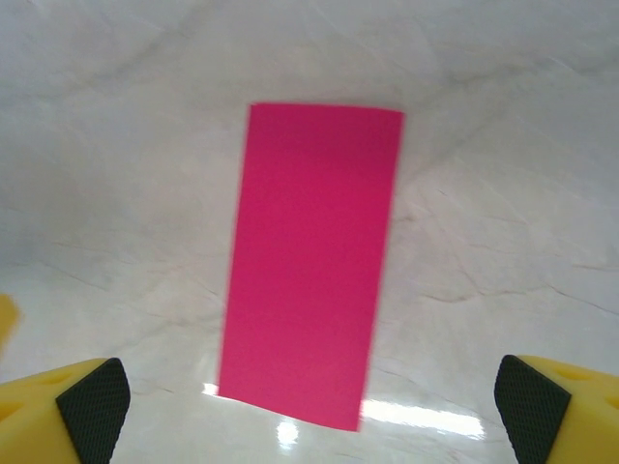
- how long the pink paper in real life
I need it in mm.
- 194 millimetres
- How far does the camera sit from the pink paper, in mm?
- 231 millimetres
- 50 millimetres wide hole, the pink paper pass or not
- No
